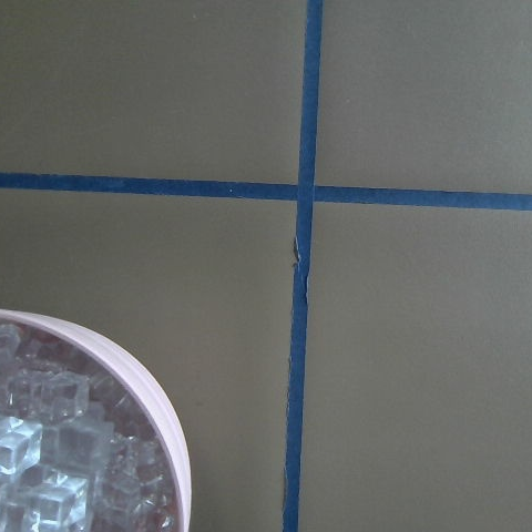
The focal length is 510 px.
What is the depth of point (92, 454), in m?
0.28
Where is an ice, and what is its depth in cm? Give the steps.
Pixel: (8, 449)
Opposite edges: (6, 479), (10, 416)
Size in pixels = √((10 - 6)² + (479 - 416)²) = 63 px
Actual size ≈ 3.4 cm
Depth = focal length × actual size / size in pixels = 510 × 3.4 / 63 = 27.5 cm
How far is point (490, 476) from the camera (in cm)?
33.4
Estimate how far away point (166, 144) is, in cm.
32.6
